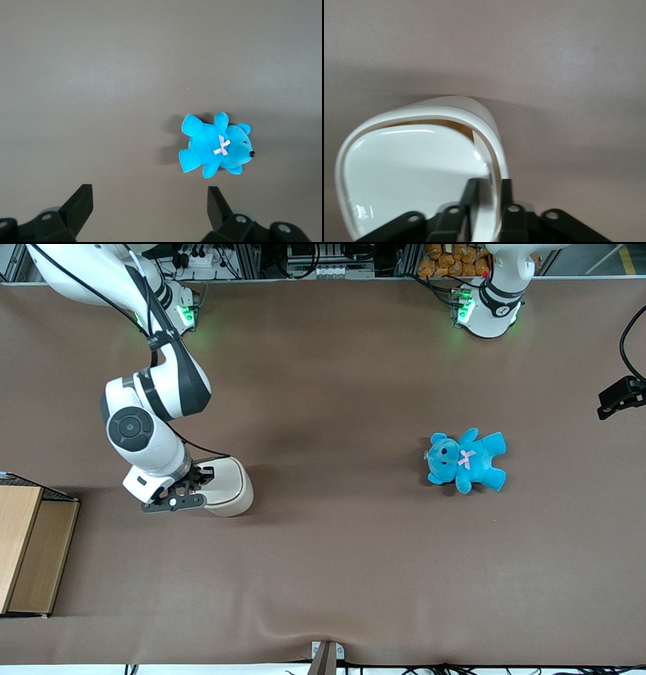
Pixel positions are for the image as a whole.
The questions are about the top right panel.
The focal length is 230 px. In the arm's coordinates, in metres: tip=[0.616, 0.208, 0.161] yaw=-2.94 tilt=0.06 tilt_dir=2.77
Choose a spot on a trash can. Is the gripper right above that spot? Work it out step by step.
Trash can: at (412, 181)
Spot straight below the gripper: (492, 181)
Gap right in the image ≈ -0.058 m
Gap up in the image ≈ -0.001 m
Image right, in the arm's axes = (cos(yaw), sin(yaw)) = (cos(-2.94), sin(-2.94)) = (-0.980, -0.200)
Image up, in the arm's axes = (-sin(yaw), cos(yaw)) = (0.200, -0.980)
Move = gap right × image right + gap up × image up = -0.058 × (-0.980, -0.200) + (-0.001) × (0.200, -0.980) = (0.057, 0.013) m
New position = tip + move = (0.616, 0.208) + (0.057, 0.013) = (0.673, 0.221) m
Length of the move = √(0.057² + 0.013²) = 0.058 m
Lined up (within 0.02 m)? 0.058 ≥ 0.02, so no
